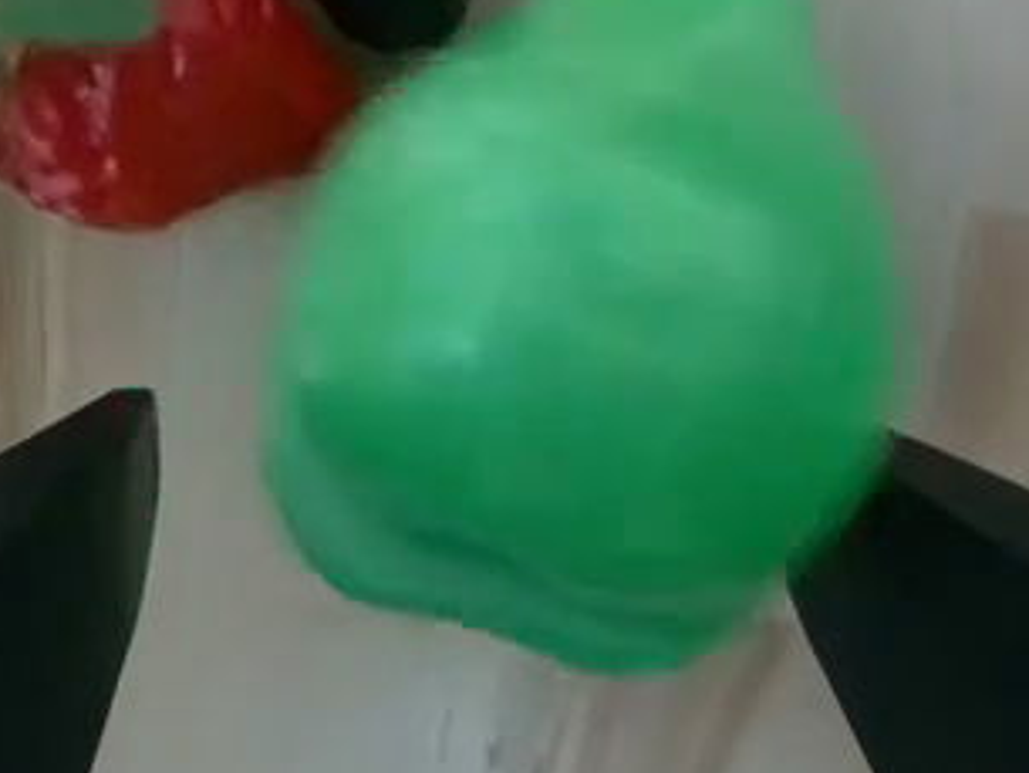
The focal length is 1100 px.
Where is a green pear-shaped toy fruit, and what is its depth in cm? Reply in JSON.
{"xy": [581, 359], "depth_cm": 7.2}
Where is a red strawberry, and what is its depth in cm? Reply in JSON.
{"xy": [140, 129], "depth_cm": 9.4}
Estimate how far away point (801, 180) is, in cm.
7.7
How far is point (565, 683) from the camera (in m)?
0.13
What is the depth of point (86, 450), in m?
0.09
